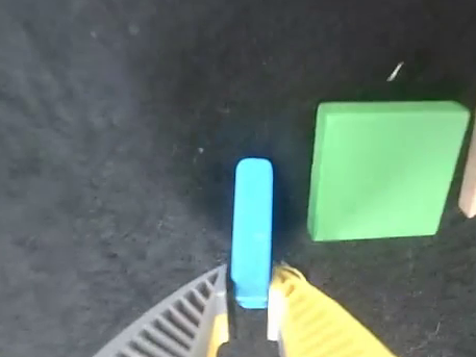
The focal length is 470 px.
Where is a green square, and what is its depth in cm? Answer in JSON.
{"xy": [384, 159], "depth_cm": 11.6}
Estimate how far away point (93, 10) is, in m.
0.097
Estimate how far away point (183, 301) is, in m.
0.108
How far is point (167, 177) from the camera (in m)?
0.116
